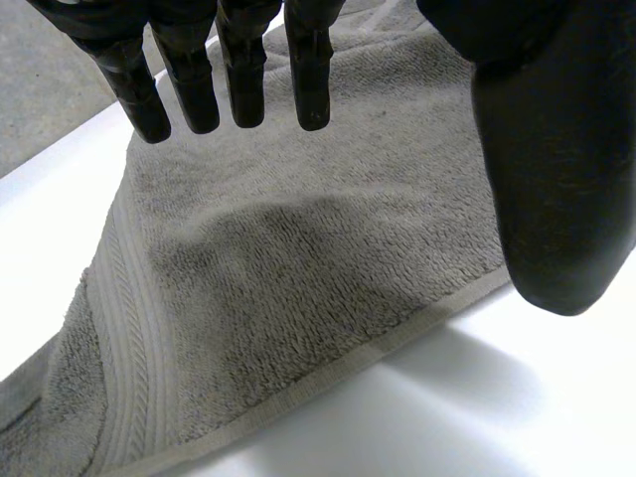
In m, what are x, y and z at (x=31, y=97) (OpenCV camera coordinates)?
(-0.441, -0.221, 0.592)

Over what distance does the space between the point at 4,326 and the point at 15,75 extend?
45.2 centimetres

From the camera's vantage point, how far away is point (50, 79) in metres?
0.60

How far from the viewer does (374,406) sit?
180 millimetres

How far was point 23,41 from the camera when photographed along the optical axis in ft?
1.86

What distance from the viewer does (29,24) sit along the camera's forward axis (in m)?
0.57

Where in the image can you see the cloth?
[299,288]

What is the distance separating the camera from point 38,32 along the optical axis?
0.58m

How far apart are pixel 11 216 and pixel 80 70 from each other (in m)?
0.30

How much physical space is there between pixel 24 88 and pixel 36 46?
6.6 cm

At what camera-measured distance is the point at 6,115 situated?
1.899 ft

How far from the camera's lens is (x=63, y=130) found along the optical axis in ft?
2.06

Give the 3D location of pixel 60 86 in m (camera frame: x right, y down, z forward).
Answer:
(-0.410, -0.246, 0.612)

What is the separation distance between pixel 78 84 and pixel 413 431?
2.345ft

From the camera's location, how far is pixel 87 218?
391mm
